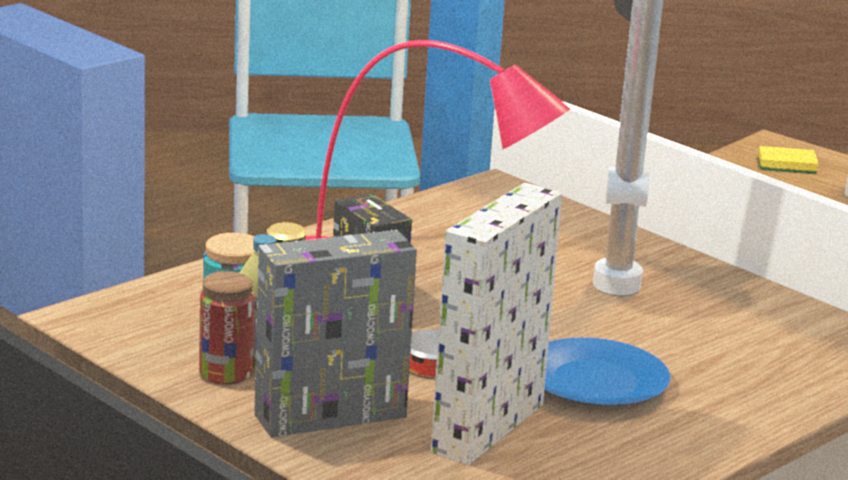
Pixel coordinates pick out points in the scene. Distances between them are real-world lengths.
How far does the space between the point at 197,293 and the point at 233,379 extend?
0.286 m

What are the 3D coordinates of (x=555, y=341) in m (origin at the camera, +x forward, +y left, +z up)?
(2.695, -0.177, -0.137)

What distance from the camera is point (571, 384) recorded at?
102.71 inches

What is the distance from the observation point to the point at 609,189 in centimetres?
282.8

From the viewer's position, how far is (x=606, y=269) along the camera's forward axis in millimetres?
2884

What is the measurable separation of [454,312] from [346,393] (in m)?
0.202

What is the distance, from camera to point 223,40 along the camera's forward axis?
6000 mm

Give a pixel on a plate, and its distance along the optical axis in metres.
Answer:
(603, 371), 2.649 metres

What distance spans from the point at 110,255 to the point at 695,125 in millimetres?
2289

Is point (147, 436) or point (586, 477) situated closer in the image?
point (147, 436)

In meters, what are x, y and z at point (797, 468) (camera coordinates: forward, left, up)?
(3.020, -0.564, -0.345)

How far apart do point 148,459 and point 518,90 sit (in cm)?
78.3

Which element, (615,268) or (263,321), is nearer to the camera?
(263,321)

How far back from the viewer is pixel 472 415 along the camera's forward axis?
2377 mm

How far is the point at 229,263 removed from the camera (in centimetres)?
262.6

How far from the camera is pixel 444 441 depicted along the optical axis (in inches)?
94.91

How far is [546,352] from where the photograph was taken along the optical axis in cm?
252.6

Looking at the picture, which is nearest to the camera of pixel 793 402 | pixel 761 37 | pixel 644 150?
pixel 793 402
